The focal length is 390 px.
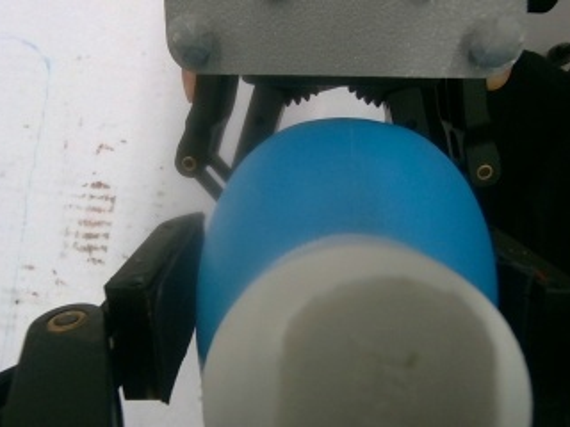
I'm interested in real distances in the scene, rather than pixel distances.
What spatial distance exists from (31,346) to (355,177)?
0.060m

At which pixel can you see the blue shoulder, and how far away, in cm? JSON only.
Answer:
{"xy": [351, 187], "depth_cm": 6.5}

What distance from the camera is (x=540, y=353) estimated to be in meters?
0.069

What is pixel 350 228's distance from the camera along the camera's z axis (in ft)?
0.201

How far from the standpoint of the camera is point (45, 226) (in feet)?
1.111

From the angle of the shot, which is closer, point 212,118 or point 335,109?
point 212,118

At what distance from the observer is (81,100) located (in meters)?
0.342

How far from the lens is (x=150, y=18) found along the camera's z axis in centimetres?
34.5

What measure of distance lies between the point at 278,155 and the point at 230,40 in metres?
0.033

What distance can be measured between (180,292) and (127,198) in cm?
28.3

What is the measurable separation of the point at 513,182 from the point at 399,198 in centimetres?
41.4

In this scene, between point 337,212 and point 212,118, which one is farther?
point 212,118

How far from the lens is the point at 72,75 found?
34.2 cm

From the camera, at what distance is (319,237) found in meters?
0.061

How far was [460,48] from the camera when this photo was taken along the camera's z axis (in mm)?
86

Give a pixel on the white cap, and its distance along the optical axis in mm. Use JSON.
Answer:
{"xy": [364, 344], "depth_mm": 52}

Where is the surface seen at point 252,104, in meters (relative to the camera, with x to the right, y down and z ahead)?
(-0.011, -0.036, 0.127)

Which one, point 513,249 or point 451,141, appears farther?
point 451,141

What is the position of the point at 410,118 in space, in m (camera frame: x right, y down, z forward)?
(0.040, -0.030, 0.123)
